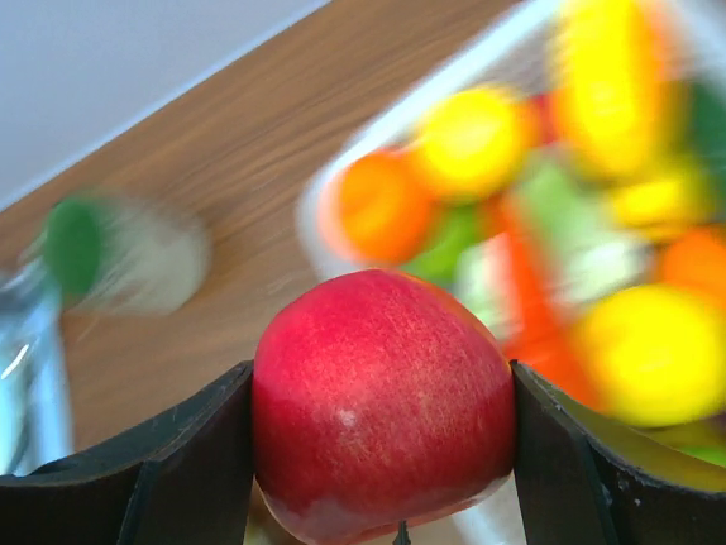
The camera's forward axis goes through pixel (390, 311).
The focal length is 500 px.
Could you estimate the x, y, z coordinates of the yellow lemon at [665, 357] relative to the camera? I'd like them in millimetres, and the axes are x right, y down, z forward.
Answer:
(134, 22, 241)
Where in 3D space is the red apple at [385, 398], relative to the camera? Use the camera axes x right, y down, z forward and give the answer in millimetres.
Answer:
(-1, 19, 110)
